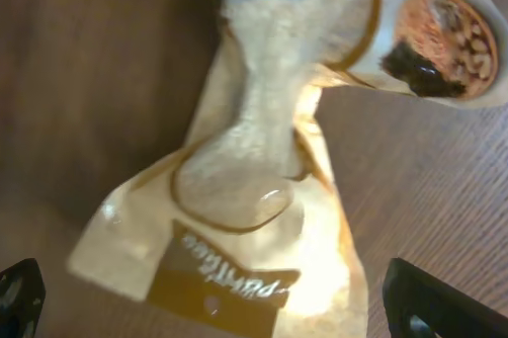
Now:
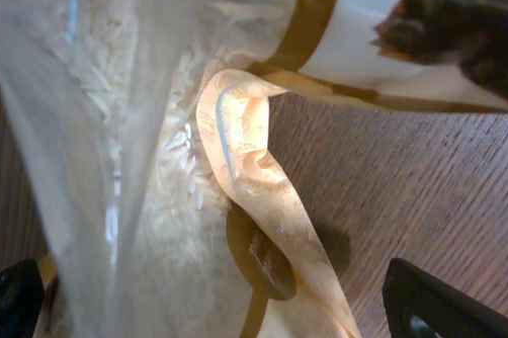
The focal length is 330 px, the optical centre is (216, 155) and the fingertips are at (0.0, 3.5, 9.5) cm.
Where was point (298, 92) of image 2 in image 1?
[348, 84]
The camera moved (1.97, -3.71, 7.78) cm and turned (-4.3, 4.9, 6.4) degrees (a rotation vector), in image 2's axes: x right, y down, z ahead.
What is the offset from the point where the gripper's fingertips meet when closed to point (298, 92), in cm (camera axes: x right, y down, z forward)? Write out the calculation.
Same point in image 1: (348, 84)
Lens distortion: small
Without the rotation = (348, 84) rotated by (4.3, -4.9, -6.4) degrees = (309, 47)
Disparity in y = 47 - 92 = -45 px
Pixels from centre = 47 - 155 = -108 px
Depth = (focal length * move down - pixels from centre * move ahead) / disparity = (330 * (-3.71) - (-108) * 7.78) / (-45) = (-1224.3 - (-840.24)) / (-45) = -384.06 / (-45) = 8.5 cm
Right of the camera = (x - centre x) * depth / focal length = (298 - 216) * 8.5 / 330 = 2.1 cm
Down from the camera = (y - centre y) * depth / focal length = (92 - 155) * 8.5 / 330 = -1.6 cm
From the fingertips = (right, down, depth) - fingertips = (2.1, -1.6, 8.5) - (0.0, 3.5, 9.5) = (2.1, -5.1, -1.0) cm
Between the fingers? no
